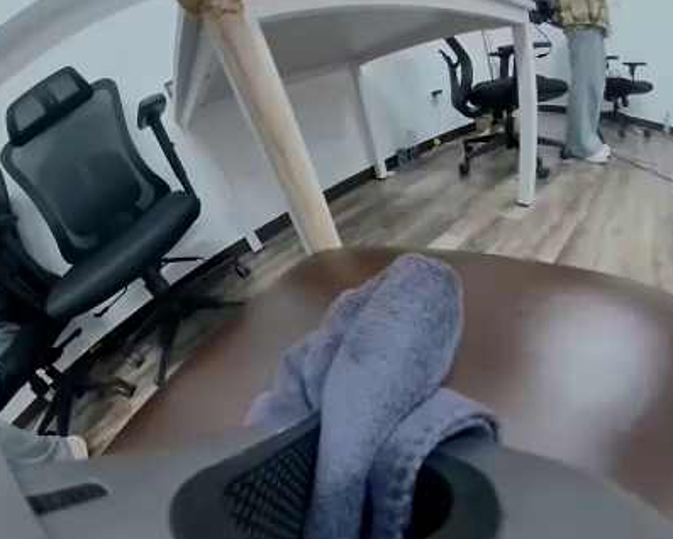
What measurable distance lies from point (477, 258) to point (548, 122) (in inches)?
111.72

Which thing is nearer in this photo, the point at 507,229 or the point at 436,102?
the point at 507,229

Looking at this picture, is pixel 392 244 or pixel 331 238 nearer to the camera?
pixel 331 238

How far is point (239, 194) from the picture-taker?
4.022 feet

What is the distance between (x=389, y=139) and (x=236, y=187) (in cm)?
102.3

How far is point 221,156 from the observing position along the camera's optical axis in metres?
1.11

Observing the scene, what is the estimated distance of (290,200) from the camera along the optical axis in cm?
23.0

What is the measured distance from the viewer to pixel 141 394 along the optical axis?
0.76 m

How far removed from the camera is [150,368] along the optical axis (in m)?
0.85

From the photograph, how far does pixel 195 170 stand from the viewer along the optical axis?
106.7 cm

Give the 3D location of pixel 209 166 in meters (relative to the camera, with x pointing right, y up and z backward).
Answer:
(-0.587, 0.482, -1.098)

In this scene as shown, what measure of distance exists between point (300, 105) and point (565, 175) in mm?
1409

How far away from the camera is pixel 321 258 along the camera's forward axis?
0.24 metres

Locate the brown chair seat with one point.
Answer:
[614, 366]

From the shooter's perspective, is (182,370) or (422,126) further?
(422,126)

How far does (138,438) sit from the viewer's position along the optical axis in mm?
136

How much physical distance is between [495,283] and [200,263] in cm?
133.8

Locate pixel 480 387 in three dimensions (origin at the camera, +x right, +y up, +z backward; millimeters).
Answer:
(66, -53, -100)

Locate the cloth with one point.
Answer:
(385, 353)
